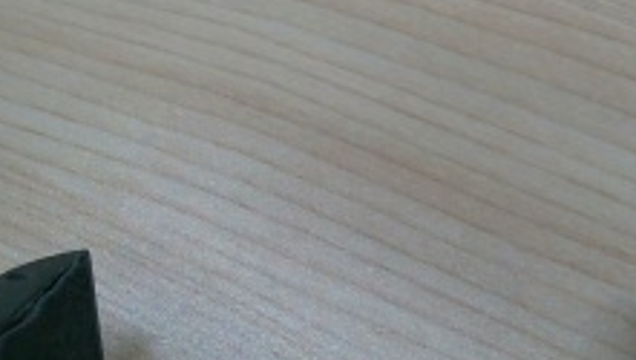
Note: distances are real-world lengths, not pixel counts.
The distance separating the spot at (248, 15) and the spot at (27, 237) is roughly 6.4 cm.
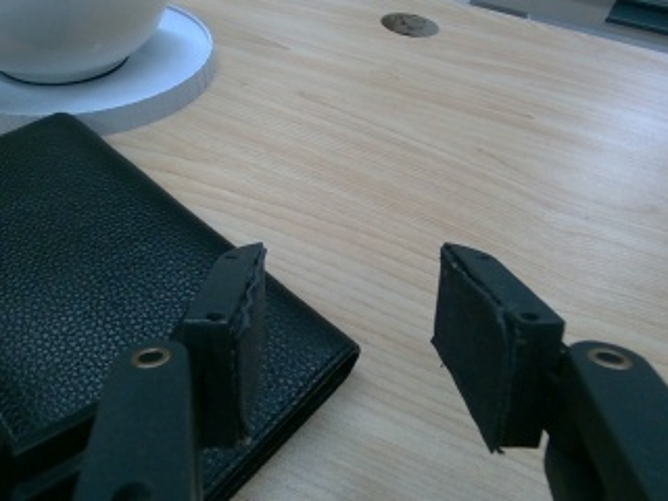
The distance separating the spot at (575, 376) and the spot at (587, 105) is roughly 31.0 cm.
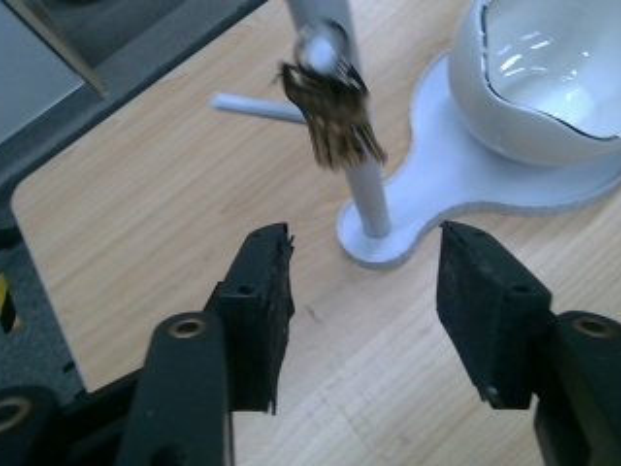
The distance separating the spot at (92, 103) and the spot at (173, 331) is roughly 149.5 cm.
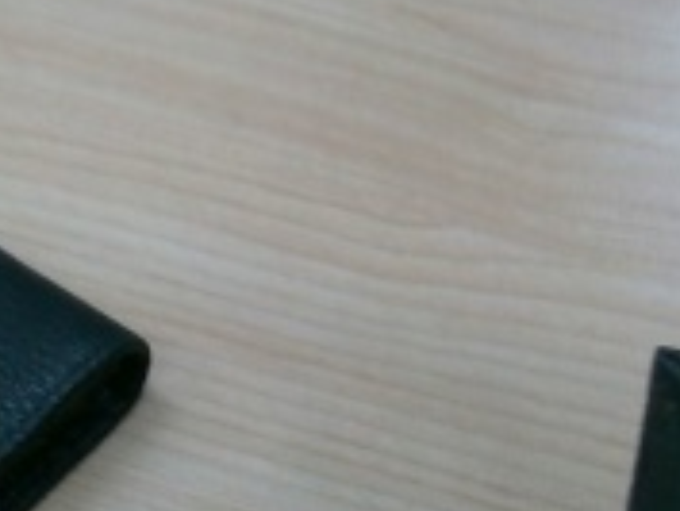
The distance separating the spot at (194, 101) and the spot at (316, 432) is roughly 10.9 cm.
